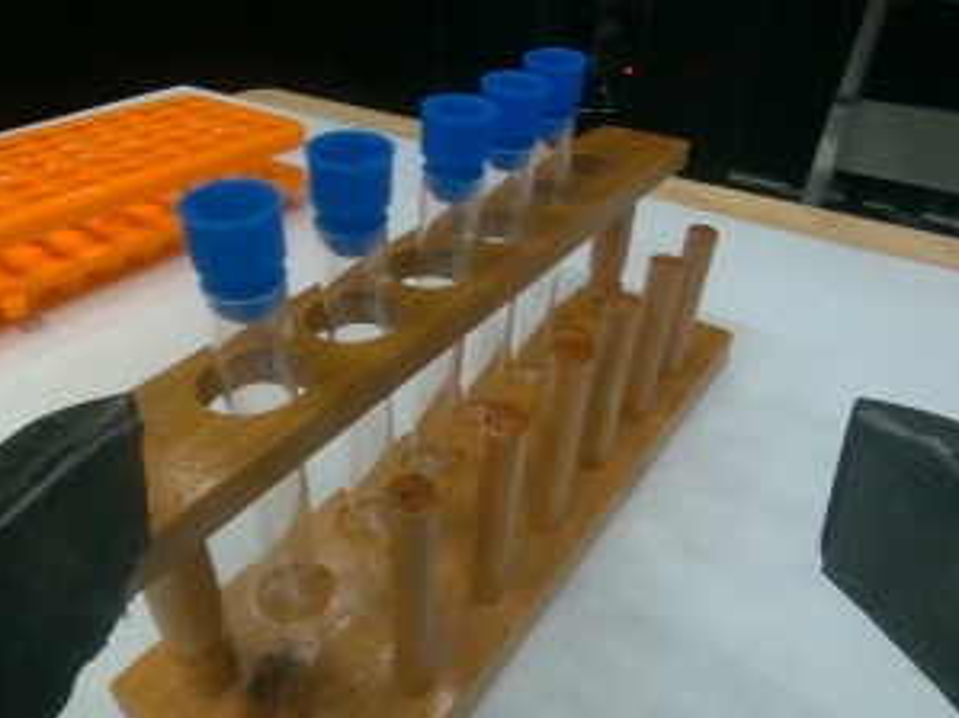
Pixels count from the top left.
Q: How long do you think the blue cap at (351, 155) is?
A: around 0.9 inches
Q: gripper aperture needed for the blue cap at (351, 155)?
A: around 0.5 inches
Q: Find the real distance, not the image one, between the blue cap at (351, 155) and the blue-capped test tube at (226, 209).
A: around 1.1 inches
